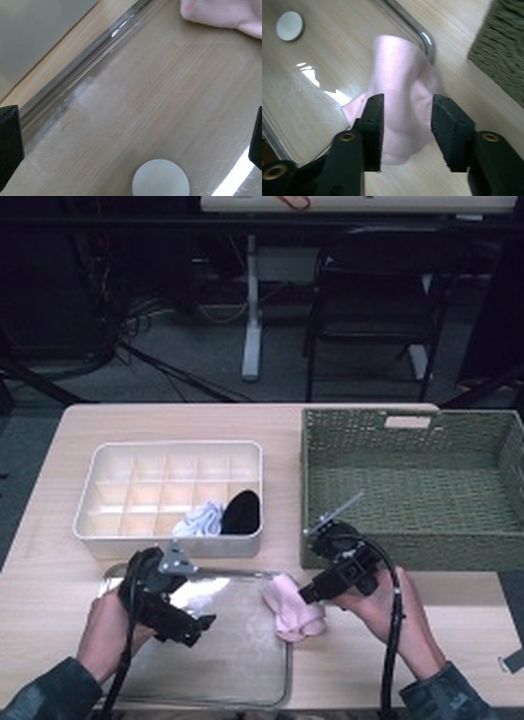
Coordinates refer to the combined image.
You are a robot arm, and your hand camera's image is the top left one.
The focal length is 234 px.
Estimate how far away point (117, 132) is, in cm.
16.0
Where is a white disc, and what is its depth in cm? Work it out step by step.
Pixel: (161, 189)
Endpoints: (132, 189), (189, 189)
Size in the image = 189 - 132 = 57 px
True size ≈ 3.5 cm
Depth = focal length · true size / size in the image = 234 · 3.5 / 57 = 14.4 cm
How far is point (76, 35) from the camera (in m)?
0.181
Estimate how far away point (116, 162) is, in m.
0.154
